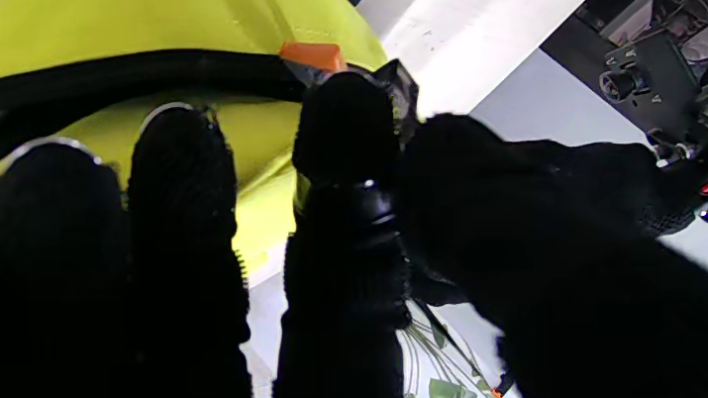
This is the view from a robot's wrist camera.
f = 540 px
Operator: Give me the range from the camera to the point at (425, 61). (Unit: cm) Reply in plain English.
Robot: Looks like 50.8 centimeters.
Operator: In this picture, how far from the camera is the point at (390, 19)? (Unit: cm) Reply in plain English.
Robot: 36.3 centimeters or so.
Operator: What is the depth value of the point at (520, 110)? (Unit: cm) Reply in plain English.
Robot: Somewhere near 114.8 centimeters.
